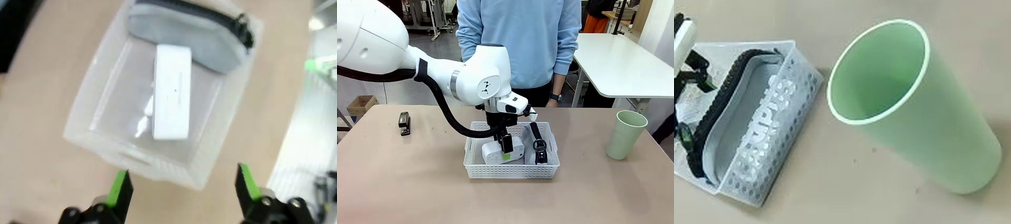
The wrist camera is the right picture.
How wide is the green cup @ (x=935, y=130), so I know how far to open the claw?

About 7.0cm

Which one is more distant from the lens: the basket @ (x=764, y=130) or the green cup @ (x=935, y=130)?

The basket

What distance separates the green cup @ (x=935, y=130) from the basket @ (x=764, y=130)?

About 28.4cm

